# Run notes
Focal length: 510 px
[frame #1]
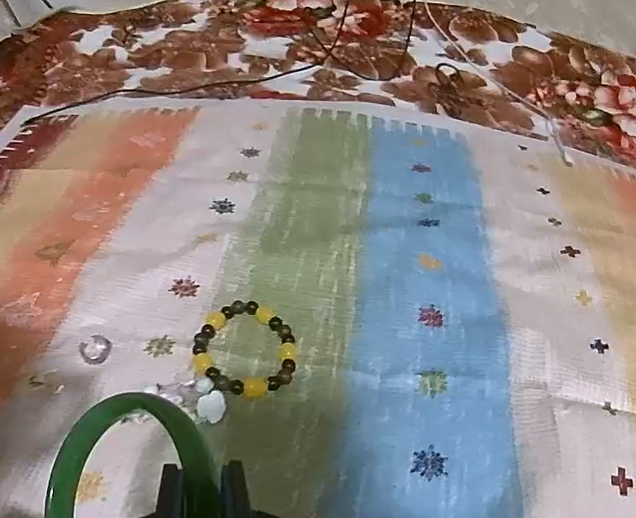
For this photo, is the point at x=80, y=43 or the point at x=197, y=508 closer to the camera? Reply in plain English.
Checking the point at x=80, y=43 against the point at x=197, y=508, the one with less depth is the point at x=197, y=508.
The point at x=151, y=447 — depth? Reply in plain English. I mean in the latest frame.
The point at x=151, y=447 appears at a camera distance of 27 centimetres.
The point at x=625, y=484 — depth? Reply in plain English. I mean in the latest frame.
Looking through the camera, the point at x=625, y=484 is about 27 centimetres away.
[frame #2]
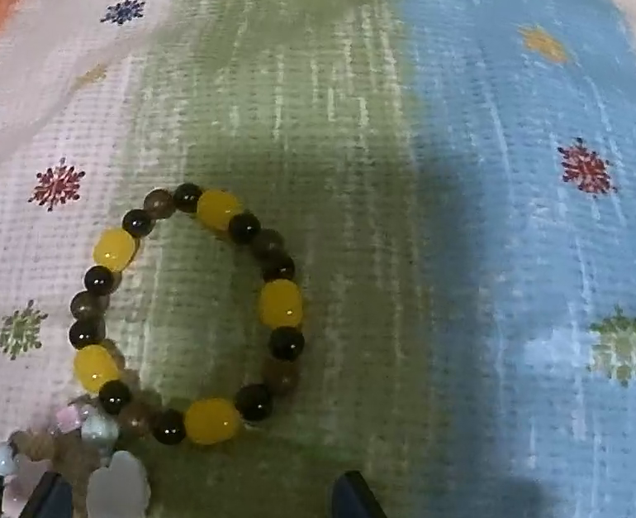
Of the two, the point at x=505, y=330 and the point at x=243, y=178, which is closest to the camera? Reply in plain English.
Of the point at x=505, y=330 and the point at x=243, y=178, the camera is closer to the point at x=505, y=330.
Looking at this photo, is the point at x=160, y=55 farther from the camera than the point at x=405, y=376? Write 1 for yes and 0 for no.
1
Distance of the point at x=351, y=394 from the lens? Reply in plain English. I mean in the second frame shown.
The camera depth at the point at x=351, y=394 is 13 centimetres.
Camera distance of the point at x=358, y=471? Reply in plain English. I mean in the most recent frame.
The camera sees the point at x=358, y=471 at a depth of 12 centimetres.
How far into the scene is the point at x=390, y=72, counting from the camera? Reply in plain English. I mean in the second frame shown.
The image puts the point at x=390, y=72 at a depth of 18 centimetres.
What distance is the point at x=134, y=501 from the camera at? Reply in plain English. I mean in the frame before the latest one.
The point at x=134, y=501 is at a depth of 24 centimetres.
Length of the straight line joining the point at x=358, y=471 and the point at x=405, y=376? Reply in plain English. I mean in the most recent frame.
As the crow flies, the point at x=358, y=471 to the point at x=405, y=376 is 3 centimetres.
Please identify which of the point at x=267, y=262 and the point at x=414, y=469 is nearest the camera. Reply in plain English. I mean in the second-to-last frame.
Depth-wise, of the point at x=267, y=262 and the point at x=414, y=469, the nearer is the point at x=414, y=469.
